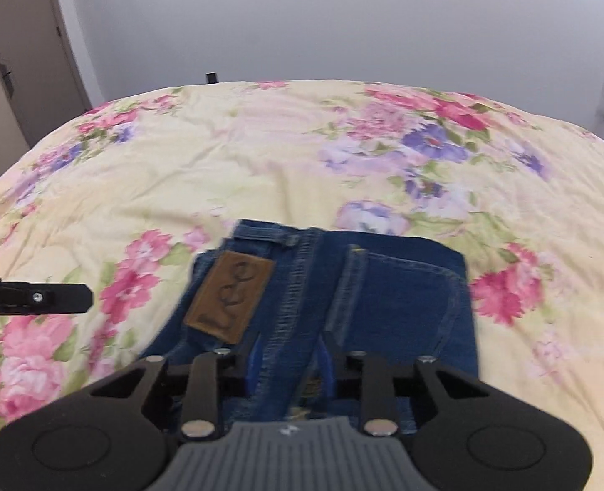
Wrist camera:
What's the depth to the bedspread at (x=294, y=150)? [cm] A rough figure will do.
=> Approx. 45 cm.
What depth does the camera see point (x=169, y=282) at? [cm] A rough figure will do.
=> Approx. 31 cm.
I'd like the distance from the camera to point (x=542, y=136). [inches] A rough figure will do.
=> Approx. 18 in.
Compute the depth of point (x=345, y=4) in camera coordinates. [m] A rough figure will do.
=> Approx. 1.29 m.
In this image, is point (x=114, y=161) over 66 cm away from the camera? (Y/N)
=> N.
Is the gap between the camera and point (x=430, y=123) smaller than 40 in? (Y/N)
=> Y.
